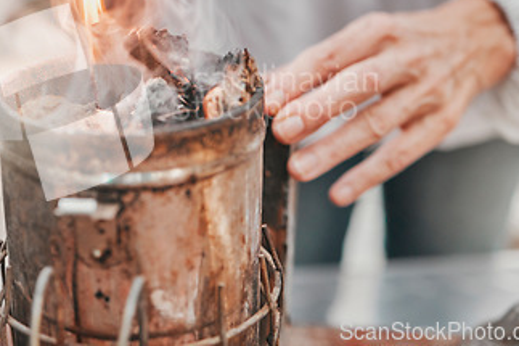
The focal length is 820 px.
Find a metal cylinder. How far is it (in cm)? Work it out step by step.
Position in the image: (147, 235)
Edges: (12, 277), (259, 200)
Size in the image = √((259 − 12)² + (277 − 200)²) = 259 px
Real size ≈ 9.5 cm
Distance = focal length × real size ÷ size in the image = 820 × 9.5 ÷ 259 = 30.1 cm
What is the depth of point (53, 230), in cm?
29.8
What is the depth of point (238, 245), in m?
0.311
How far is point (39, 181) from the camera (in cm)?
29.5
